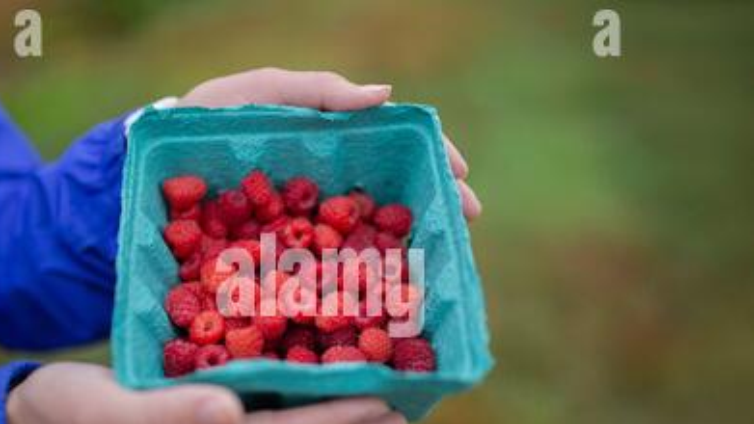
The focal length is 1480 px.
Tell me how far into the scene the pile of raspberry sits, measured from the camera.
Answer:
52.3 cm
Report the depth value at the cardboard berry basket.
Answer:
53.6 cm
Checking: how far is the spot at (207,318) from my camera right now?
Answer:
49.3 cm
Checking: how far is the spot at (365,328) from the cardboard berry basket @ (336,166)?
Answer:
7.0 cm
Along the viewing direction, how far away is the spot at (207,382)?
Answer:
44.2 cm
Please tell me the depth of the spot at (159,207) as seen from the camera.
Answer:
52.5 cm
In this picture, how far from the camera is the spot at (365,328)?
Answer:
49.7 cm
